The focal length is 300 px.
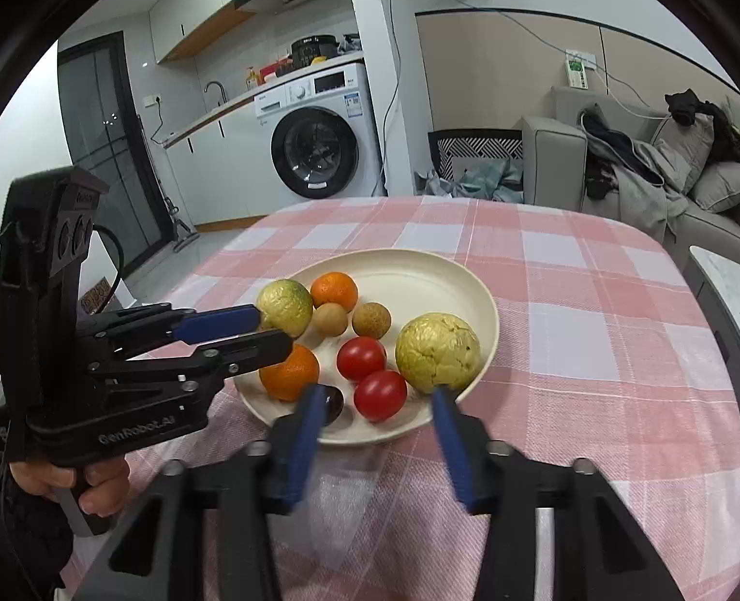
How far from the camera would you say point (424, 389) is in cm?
17.0

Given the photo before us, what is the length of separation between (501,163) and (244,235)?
1.513 m

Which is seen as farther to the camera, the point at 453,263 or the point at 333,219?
the point at 333,219

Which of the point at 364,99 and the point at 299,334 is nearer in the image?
the point at 299,334

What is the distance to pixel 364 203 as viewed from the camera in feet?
1.661

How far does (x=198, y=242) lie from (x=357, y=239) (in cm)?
223.3

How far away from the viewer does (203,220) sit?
2.163 m

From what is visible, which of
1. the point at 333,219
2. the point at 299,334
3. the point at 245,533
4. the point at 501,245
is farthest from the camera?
the point at 333,219

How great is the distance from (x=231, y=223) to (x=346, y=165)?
3.819ft

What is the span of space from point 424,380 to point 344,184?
4.737 feet

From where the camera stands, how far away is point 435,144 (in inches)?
61.11

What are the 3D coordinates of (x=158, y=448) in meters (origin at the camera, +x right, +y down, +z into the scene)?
(-0.174, 0.117, 0.173)

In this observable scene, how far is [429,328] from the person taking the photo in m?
0.167

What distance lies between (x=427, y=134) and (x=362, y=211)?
133.1cm

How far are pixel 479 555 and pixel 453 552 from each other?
14mm

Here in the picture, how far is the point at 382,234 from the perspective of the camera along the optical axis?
1.284ft

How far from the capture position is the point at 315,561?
108 millimetres

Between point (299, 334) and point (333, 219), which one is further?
point (333, 219)

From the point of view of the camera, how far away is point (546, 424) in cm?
14.8

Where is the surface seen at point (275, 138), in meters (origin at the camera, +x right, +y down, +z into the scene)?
(-0.508, -0.881, 1.374)

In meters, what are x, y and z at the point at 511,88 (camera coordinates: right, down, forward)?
(0.865, -1.350, 1.343)

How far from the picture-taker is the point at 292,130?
1.361 metres

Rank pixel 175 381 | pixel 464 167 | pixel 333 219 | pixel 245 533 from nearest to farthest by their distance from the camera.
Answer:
pixel 245 533, pixel 175 381, pixel 333 219, pixel 464 167
